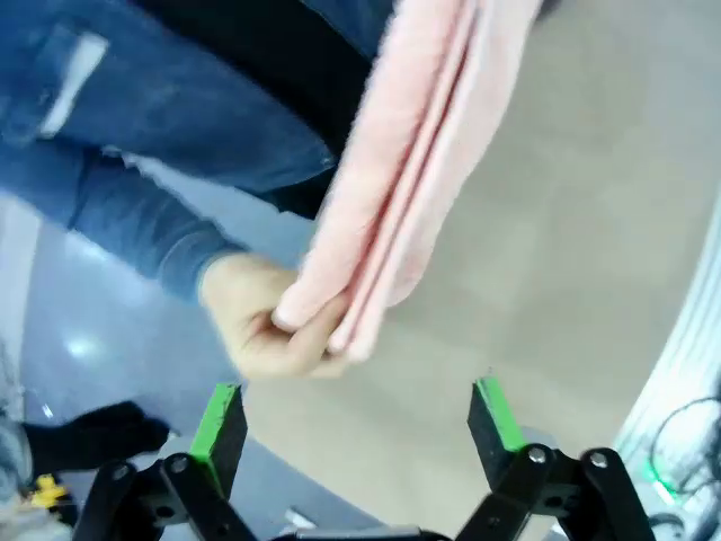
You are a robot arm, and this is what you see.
Operator: Guess how far the point at x=194, y=105 is from the lens. Answer in centimetres.
Robot: 38.0
Operator: Give the depth of the point at x=653, y=202 relative to the camera. Answer in centimetres.
Robot: 49.3
Operator: Depth estimate for the point at x=72, y=291, please. Answer in centimetres.
Robot: 229.2
Operator: What is the distance between the camera and the point at x=250, y=170, in centimetres?
Robot: 52.1
Operator: Compared with the point at x=237, y=138, is the point at x=133, y=389 closer to the camera? Reply YES or NO.
Robot: NO
Operator: How far is the point at x=250, y=170 located from the point at x=267, y=525, in centimetres?
Robot: 189.1
